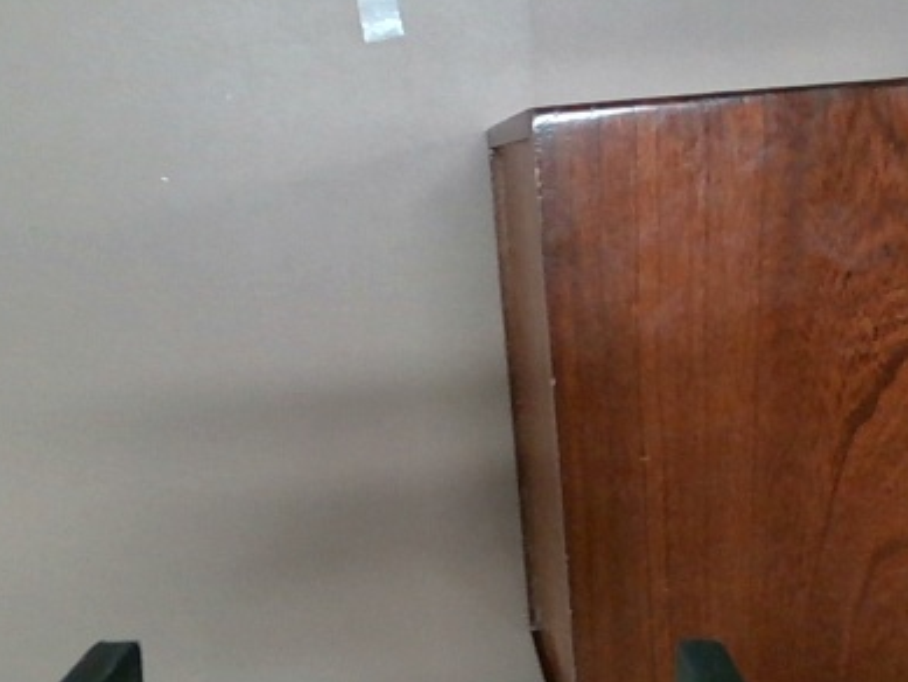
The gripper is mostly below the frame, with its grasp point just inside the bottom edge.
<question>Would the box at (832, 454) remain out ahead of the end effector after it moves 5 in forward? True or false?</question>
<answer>True</answer>
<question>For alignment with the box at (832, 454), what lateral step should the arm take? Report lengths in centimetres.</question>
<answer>Right by 17.0 cm</answer>
